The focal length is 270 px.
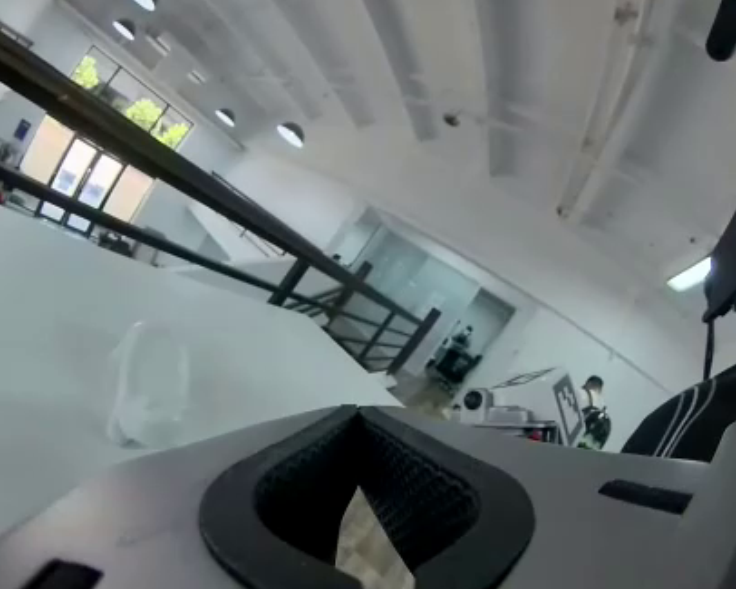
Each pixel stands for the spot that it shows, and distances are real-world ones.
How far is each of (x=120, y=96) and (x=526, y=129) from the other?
26.915 ft

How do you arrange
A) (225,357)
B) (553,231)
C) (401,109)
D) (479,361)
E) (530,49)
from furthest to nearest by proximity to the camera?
1. (479,361)
2. (401,109)
3. (553,231)
4. (530,49)
5. (225,357)

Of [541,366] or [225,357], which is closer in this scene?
[225,357]

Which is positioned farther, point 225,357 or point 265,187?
point 265,187

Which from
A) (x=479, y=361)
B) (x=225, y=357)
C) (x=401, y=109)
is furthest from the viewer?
(x=479, y=361)

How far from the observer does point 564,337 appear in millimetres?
3324

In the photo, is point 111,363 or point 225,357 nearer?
point 111,363

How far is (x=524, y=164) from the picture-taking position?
3638 mm

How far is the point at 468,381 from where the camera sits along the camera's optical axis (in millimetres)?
5514

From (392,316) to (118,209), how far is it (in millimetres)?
6963

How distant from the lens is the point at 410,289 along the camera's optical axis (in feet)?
20.476

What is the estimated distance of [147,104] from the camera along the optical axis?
445.4cm

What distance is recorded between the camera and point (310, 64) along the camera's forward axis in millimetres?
3909

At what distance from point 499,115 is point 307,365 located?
391.4 cm

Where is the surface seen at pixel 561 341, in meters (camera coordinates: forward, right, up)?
(3.328, 2.621, -0.669)

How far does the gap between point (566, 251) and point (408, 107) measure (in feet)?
11.004

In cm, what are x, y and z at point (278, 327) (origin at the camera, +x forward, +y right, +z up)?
(88.1, -29.7, -11.1)

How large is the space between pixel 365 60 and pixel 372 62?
0.481 feet

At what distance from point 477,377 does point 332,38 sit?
676.2cm

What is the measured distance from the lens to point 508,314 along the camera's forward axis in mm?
5618

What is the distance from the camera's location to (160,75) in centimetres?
393.0

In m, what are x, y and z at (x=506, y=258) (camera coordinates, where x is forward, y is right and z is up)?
(3.878, 2.087, 0.523)

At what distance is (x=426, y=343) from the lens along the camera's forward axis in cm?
594.2
